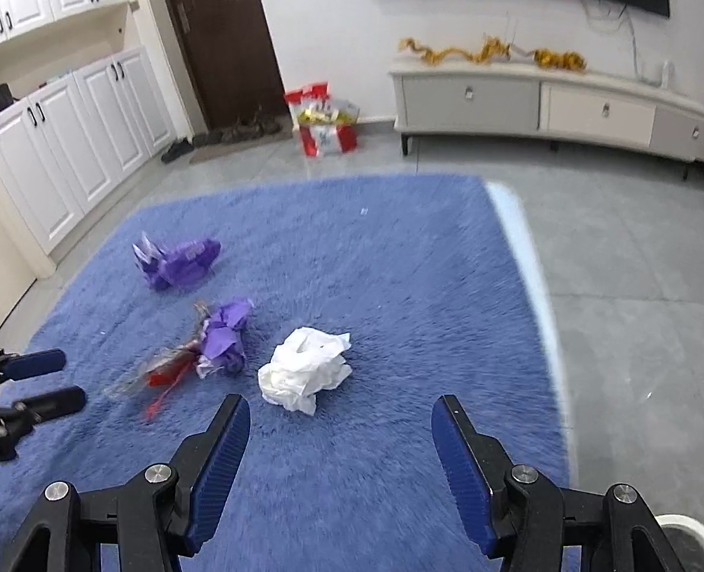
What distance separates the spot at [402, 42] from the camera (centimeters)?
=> Roughly 134.0 cm.
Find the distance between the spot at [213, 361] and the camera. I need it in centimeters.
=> Roughly 23.8 cm.
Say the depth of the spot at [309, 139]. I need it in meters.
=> Roughly 1.741 m.
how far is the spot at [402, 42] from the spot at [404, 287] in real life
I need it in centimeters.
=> Roughly 151.4 cm.
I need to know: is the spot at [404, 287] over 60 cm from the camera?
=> No.
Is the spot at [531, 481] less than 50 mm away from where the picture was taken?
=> No.
